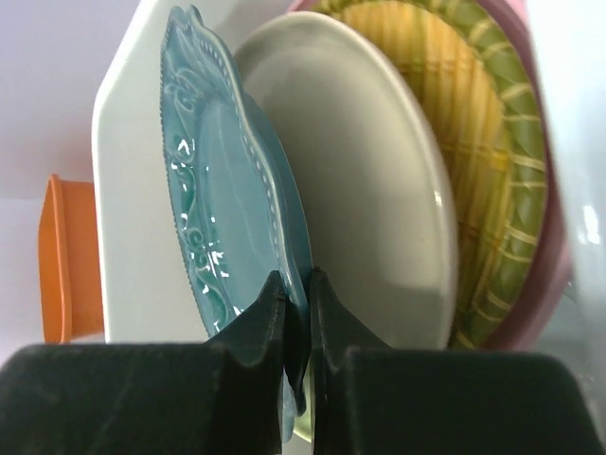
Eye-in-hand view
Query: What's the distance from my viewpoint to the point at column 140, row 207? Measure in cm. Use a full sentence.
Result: Looking through the camera, the point at column 140, row 207 is about 32.9 cm away.
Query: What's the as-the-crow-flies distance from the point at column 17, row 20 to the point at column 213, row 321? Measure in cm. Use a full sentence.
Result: The distance separating the point at column 17, row 20 and the point at column 213, row 321 is roughly 32.2 cm.
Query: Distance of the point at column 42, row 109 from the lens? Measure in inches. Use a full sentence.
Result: Looking through the camera, the point at column 42, row 109 is about 18.7 in away.
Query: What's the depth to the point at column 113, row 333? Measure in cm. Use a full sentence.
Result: The camera is separated from the point at column 113, row 333 by 30.4 cm.
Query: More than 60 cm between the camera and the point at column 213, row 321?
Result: No.
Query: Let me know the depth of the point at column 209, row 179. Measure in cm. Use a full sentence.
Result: In this image, the depth of the point at column 209, row 179 is roughly 24.1 cm.
